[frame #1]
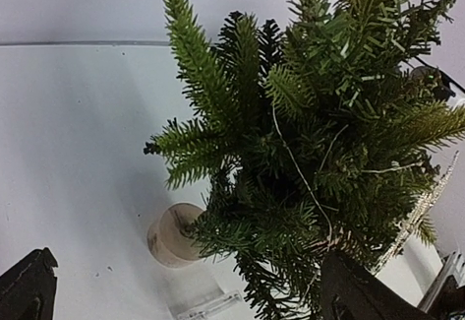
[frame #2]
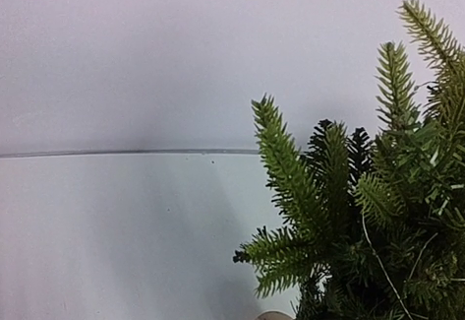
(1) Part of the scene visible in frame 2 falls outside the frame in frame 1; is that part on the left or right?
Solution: left
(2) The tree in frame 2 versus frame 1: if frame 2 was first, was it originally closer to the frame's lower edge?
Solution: yes
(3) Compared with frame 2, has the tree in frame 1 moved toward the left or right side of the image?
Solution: left
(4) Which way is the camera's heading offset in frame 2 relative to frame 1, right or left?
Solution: left
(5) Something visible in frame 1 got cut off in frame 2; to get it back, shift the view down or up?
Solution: down
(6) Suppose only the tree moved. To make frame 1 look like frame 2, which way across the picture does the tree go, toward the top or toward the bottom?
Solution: toward the bottom
